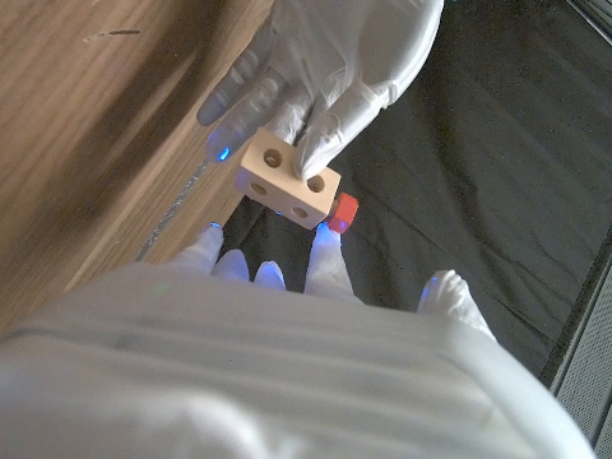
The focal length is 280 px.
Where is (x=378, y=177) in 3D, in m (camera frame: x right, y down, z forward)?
(0.170, -0.112, 0.682)

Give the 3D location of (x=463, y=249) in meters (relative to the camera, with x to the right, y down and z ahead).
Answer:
(0.376, 0.045, 0.688)

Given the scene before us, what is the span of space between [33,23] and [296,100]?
0.15m

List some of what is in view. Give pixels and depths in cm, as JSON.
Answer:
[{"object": "block", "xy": [288, 179], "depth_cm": 18.8}, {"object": "screw", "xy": [343, 213], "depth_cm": 18.6}]

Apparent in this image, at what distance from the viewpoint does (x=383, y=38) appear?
0.588 ft

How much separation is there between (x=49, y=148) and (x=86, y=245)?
3.97 inches

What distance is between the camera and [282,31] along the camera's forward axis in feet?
0.73

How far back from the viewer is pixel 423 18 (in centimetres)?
16.7

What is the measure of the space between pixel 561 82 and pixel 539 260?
0.45 meters

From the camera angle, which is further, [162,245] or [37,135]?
[162,245]

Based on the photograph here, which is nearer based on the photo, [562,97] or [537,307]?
[537,307]

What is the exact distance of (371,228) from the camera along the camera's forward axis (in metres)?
0.66

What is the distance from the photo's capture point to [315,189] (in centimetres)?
19.7

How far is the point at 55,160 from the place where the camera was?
0.17 meters

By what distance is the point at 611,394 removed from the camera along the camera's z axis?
45.65 inches

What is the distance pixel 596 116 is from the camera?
2.564 feet

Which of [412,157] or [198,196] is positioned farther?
[412,157]

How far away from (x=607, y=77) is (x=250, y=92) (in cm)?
106.8
